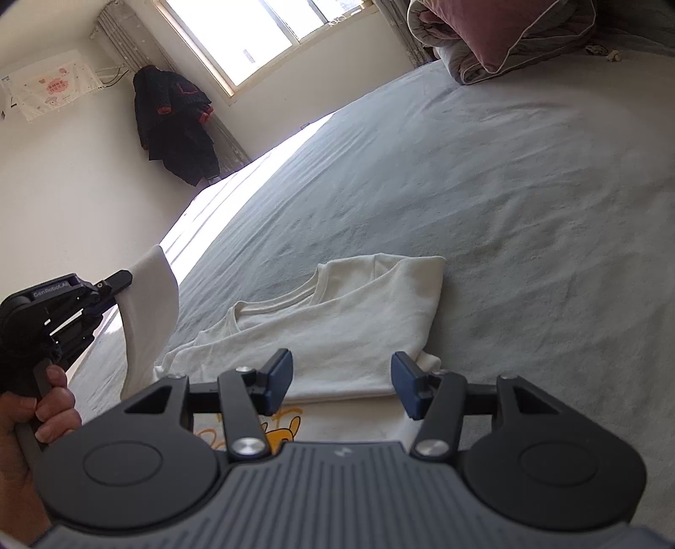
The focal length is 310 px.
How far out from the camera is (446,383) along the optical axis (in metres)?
0.086

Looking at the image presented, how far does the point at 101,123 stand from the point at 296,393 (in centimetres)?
275.7

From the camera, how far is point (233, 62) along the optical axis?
2096mm

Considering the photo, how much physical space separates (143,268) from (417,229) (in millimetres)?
284

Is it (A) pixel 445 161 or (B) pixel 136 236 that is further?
(B) pixel 136 236

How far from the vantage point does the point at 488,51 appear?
1.444 feet

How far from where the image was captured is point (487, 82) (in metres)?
0.549

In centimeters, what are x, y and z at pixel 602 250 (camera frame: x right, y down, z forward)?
(19.8, -2.3, 17.5)

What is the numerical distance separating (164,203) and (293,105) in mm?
1297

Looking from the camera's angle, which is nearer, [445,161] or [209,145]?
[445,161]

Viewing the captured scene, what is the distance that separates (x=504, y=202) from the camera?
10.63 inches

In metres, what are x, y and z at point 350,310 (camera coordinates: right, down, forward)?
(0.009, 0.028, 0.287)

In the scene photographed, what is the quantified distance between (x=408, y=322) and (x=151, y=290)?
0.793 feet

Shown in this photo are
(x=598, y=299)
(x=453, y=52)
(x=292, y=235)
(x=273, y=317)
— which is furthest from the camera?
(x=453, y=52)

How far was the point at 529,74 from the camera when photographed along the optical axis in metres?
0.462

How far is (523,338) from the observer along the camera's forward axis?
0.583ft

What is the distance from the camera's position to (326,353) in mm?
266

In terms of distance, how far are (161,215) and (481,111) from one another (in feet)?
7.786

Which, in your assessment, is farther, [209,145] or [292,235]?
[209,145]

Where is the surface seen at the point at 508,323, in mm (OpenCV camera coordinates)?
(115, 30, 192)

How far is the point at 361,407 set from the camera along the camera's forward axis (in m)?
0.209

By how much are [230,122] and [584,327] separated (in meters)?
2.849

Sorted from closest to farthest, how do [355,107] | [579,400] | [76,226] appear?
[579,400], [355,107], [76,226]
